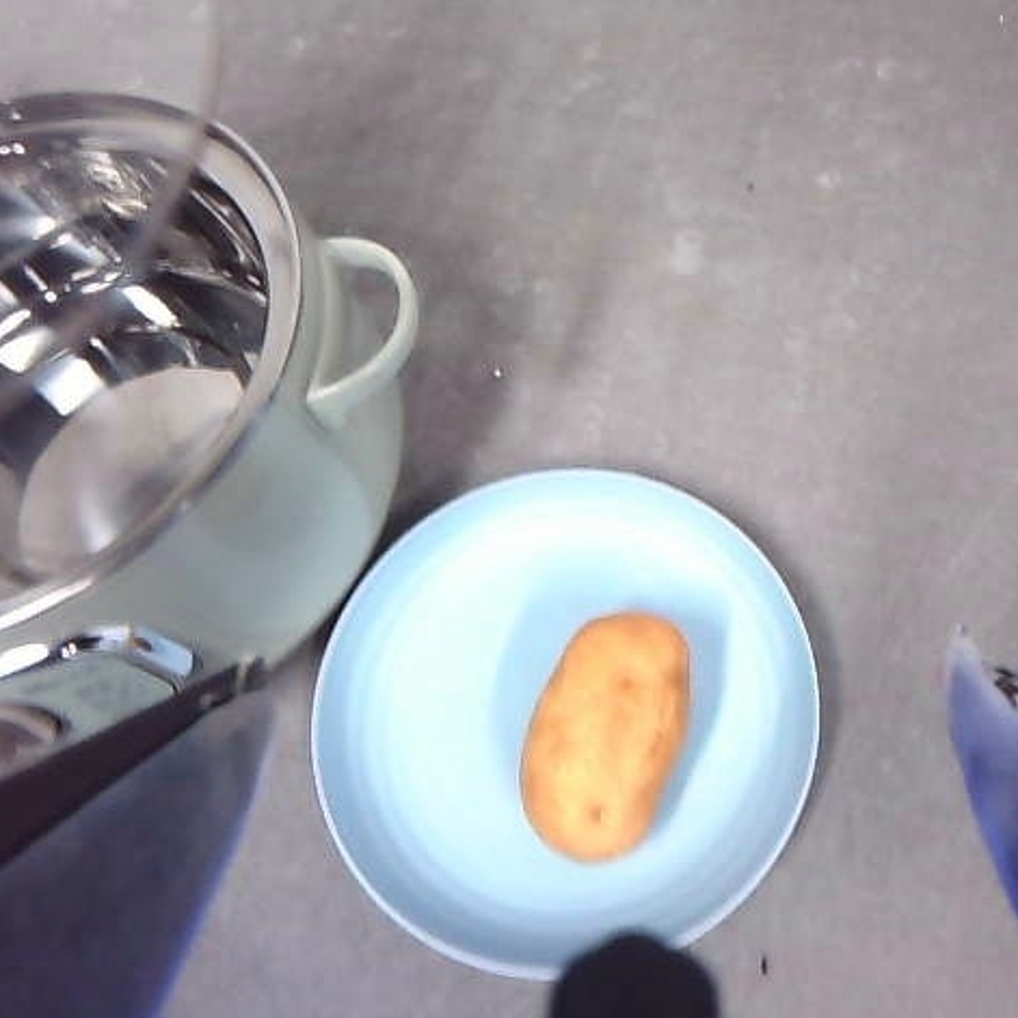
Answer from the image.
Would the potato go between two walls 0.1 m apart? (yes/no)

Yes

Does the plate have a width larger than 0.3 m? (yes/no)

No

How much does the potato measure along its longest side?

Approx. 0.090 m

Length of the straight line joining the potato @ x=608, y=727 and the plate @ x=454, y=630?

Approx. 0.103 m

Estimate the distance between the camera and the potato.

Approx. 0.348 m

